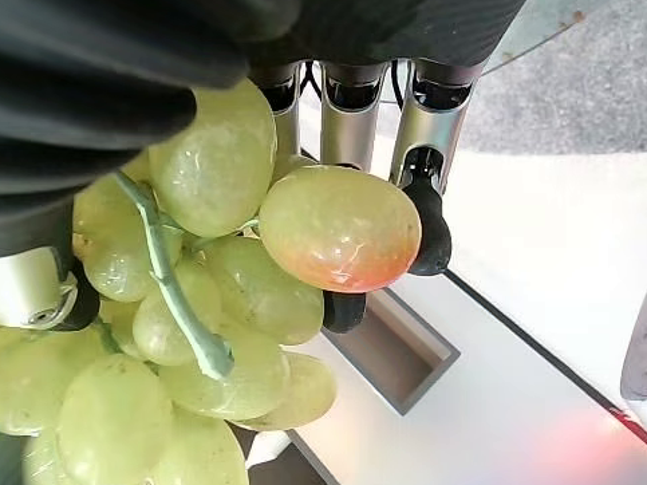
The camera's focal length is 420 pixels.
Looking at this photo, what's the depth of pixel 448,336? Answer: ~144.5 centimetres
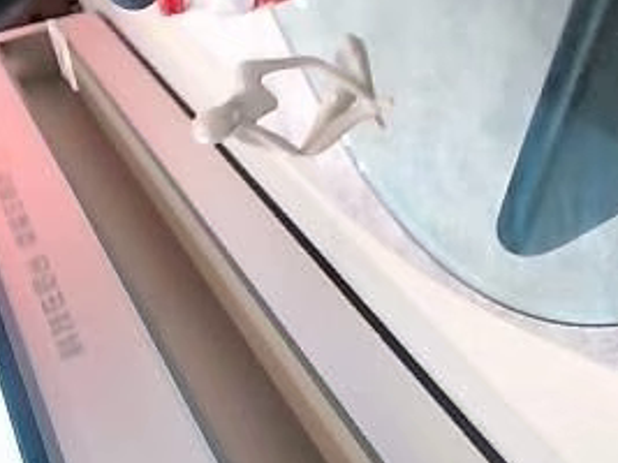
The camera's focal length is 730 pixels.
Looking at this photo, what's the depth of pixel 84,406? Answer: ~172.8 centimetres
